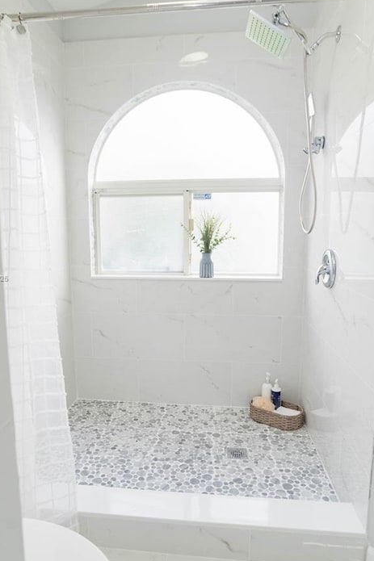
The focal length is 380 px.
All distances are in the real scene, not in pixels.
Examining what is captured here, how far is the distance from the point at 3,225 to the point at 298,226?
1798 mm

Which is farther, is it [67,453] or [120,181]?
[120,181]

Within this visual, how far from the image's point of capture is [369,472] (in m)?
1.49

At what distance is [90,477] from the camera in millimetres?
1838

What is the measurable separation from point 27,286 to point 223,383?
5.40ft

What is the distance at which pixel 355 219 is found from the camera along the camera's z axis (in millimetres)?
1662

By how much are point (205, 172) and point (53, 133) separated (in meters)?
1.02

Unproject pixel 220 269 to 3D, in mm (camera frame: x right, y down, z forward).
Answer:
(229, -81, 2698)

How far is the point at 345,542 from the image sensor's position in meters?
1.51

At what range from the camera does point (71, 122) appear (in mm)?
2472

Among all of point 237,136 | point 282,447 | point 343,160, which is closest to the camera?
point 343,160

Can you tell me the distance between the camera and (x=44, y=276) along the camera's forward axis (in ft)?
4.83

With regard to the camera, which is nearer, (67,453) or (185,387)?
(67,453)

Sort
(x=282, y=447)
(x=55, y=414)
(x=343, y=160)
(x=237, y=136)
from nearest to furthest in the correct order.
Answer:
(x=55, y=414) → (x=343, y=160) → (x=282, y=447) → (x=237, y=136)

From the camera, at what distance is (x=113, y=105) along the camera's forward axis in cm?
244

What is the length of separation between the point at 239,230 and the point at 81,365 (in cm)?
148

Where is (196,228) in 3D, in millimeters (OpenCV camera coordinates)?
(63, -366, 2634)

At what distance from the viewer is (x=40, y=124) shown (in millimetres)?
2142

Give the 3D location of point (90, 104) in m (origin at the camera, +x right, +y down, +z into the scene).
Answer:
(-0.64, -1.16, 2.45)

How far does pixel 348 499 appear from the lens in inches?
66.1

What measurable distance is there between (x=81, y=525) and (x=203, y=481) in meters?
0.59

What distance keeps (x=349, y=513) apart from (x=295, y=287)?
1300 millimetres

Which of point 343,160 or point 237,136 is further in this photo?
point 237,136
